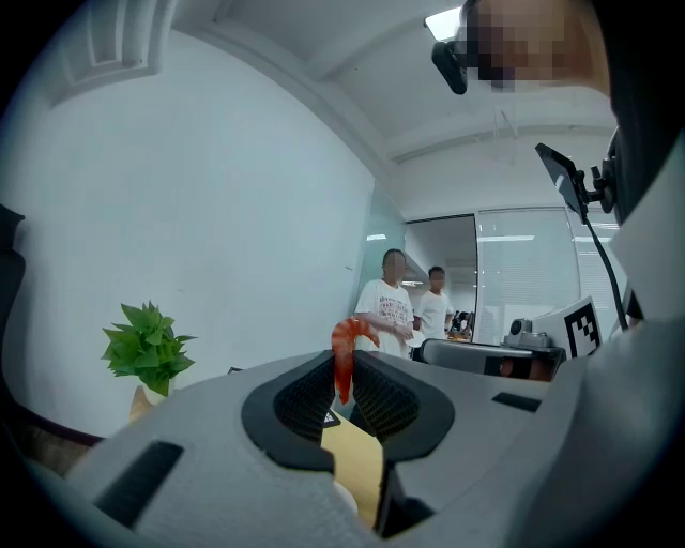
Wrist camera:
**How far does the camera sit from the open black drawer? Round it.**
Open black drawer not found

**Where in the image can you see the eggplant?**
Can't see any eggplant

